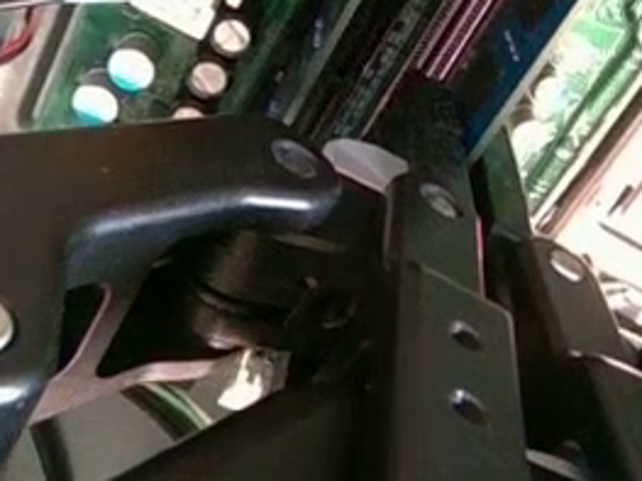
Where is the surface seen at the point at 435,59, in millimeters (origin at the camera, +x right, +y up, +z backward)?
(20, 31, -165)

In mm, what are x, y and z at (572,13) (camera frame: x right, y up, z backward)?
(38, 34, -142)

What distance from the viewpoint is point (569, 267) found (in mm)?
130

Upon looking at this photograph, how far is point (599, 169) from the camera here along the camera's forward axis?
0.585 ft

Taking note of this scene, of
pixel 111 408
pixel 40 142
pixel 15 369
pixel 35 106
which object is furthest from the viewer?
pixel 111 408

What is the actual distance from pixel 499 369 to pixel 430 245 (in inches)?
0.96

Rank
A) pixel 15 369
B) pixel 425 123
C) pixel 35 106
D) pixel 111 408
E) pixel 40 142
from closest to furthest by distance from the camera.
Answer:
pixel 15 369, pixel 40 142, pixel 425 123, pixel 35 106, pixel 111 408

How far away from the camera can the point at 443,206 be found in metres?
0.13

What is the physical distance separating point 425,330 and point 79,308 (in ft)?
0.12

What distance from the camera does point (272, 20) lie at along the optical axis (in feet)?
0.52

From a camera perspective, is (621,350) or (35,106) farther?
(35,106)

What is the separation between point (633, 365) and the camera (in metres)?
0.11

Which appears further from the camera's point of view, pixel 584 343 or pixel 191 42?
pixel 191 42

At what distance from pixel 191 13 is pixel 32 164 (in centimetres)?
5.7

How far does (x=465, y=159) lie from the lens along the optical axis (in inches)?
5.94

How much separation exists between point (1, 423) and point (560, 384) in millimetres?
60

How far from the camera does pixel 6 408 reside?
0.07 metres

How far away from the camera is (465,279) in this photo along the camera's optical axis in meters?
0.11

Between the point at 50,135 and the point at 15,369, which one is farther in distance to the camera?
the point at 50,135

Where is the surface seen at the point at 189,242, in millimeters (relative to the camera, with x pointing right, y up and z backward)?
(-15, 0, -110)

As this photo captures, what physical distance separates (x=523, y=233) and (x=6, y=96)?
10.6cm

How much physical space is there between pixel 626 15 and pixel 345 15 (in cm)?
5.3

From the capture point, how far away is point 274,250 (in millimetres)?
111
